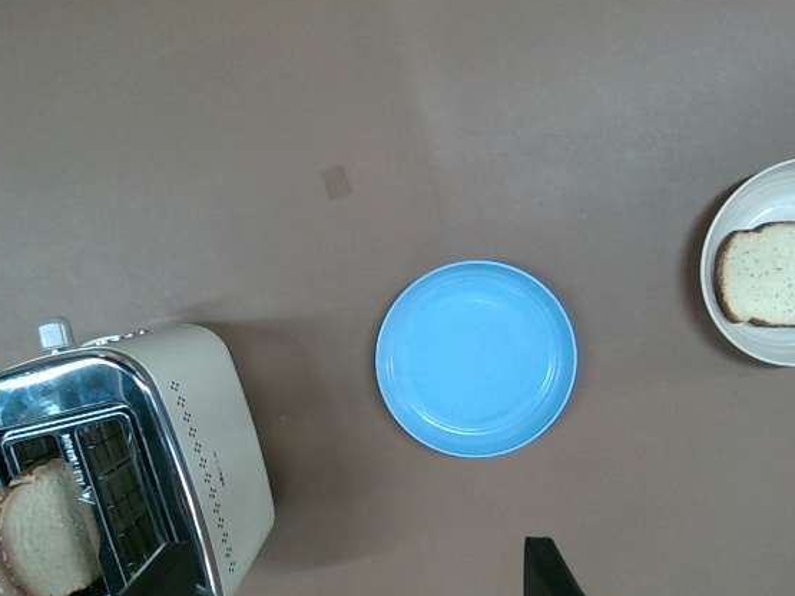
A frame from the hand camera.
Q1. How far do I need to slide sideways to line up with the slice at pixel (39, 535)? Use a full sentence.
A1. The side-to-side move that centers the gripper on the slice at pixel (39, 535) is 0.250 m left.

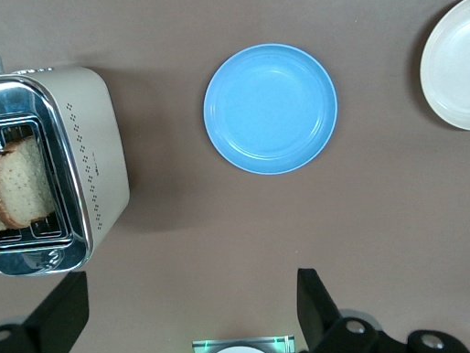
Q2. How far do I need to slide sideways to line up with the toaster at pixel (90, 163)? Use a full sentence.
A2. The side-to-side move that centers the gripper on the toaster at pixel (90, 163) is 0.150 m left.

